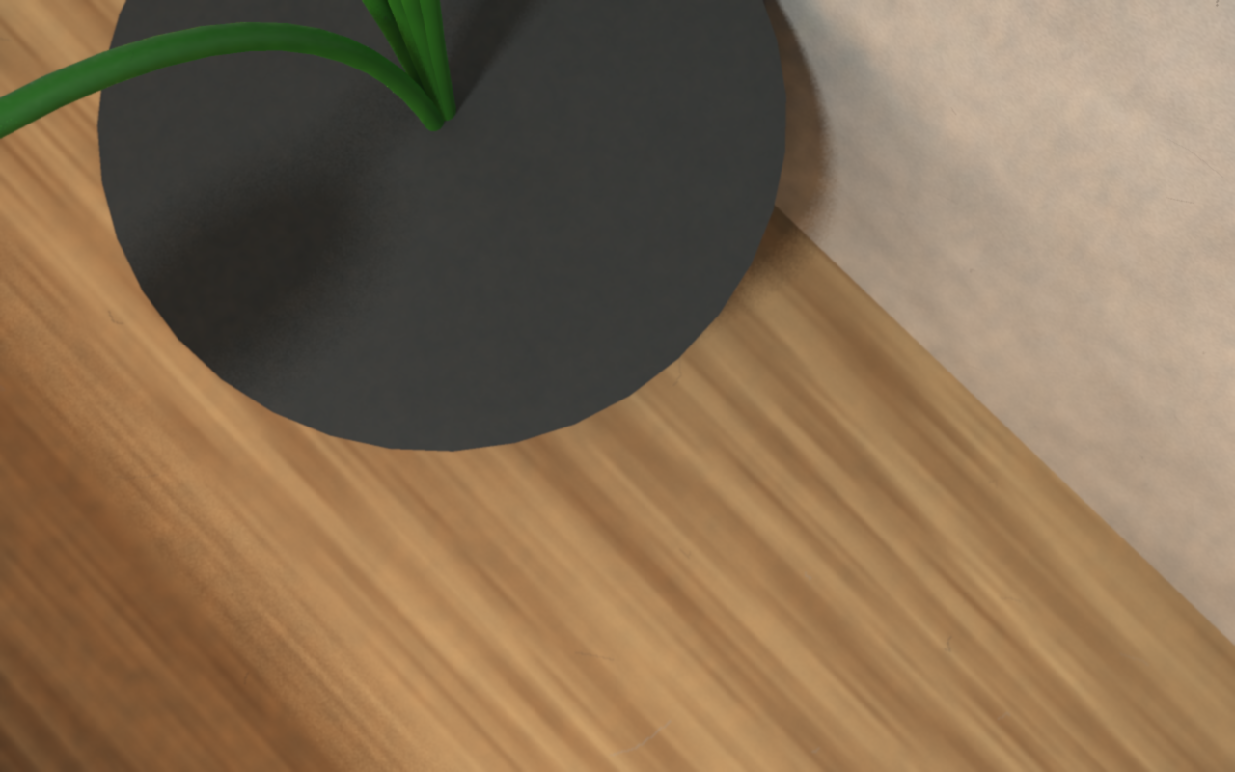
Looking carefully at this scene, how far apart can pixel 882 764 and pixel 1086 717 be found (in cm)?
5.5

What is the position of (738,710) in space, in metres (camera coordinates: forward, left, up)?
(0.401, -0.032, -0.085)

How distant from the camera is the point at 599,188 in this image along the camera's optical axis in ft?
0.984

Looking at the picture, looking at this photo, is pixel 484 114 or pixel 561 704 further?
pixel 561 704

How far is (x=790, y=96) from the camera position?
358 mm

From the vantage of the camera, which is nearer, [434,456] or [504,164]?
[504,164]

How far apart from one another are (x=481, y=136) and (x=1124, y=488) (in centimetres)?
18.7

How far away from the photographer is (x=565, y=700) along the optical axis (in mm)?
401

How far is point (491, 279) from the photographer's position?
0.973ft

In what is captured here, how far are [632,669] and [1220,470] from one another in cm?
15.6

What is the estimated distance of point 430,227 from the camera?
0.978 ft

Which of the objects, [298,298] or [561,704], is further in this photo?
[561,704]

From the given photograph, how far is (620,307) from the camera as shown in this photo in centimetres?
29.6

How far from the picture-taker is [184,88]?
0.303 m

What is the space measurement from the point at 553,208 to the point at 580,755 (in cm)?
16.4

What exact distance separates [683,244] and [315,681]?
0.569ft

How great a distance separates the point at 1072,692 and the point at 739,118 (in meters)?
0.192

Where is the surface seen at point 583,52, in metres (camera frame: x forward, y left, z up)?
(0.305, 0.007, 0.066)

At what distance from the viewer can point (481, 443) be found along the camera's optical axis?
0.953ft

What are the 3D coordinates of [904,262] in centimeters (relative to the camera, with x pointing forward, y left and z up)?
(38.2, -7.1, 3.1)

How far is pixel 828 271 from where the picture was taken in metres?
0.423
